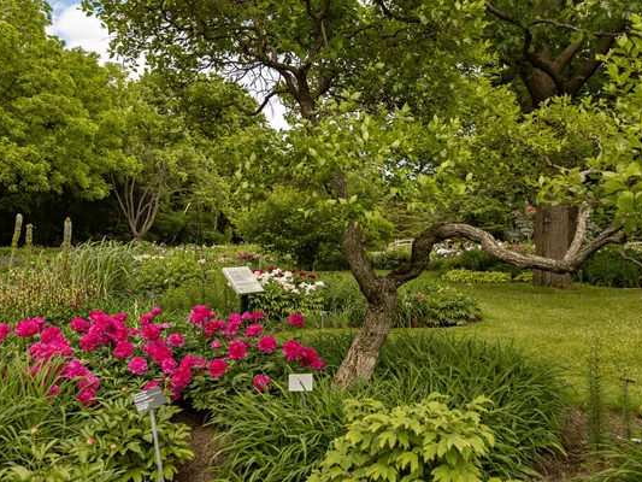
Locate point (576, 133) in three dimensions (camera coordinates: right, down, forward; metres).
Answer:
(2.43, -1.03, 4.31)

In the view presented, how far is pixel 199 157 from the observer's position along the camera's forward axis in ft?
75.3

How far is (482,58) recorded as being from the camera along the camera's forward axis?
4246mm

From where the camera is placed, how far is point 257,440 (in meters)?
2.69

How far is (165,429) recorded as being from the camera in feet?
8.79

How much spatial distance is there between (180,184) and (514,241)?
18.8 m

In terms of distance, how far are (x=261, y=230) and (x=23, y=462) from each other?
968 centimetres

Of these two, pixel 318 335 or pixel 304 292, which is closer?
pixel 318 335

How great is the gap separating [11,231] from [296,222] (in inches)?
700

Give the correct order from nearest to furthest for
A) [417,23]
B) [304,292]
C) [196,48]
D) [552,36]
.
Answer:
[417,23], [196,48], [304,292], [552,36]

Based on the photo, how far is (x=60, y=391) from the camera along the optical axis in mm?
2913

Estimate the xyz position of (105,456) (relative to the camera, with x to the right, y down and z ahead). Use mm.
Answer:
(-1209, 1205, 2501)

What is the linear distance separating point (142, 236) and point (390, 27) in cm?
2353

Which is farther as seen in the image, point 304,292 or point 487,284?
point 487,284

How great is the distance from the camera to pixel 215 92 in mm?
5079

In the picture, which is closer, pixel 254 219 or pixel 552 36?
pixel 552 36

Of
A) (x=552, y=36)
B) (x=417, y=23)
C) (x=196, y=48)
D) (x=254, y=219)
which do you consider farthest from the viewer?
(x=254, y=219)

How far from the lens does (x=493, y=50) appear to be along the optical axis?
28.7 feet

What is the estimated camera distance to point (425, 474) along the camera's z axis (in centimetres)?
233

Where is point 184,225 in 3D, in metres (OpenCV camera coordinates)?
(-8.89, -0.98, 29.21)

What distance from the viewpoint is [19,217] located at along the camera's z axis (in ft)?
17.4

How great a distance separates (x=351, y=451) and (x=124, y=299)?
4.87 metres

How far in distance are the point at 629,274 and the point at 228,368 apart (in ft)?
36.9
